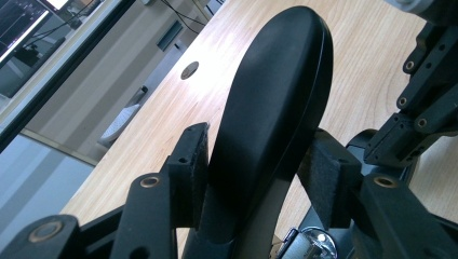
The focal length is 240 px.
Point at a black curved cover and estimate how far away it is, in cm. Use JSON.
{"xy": [279, 94], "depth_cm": 7.7}
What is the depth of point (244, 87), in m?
0.088
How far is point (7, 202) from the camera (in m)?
1.125
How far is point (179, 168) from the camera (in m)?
0.074
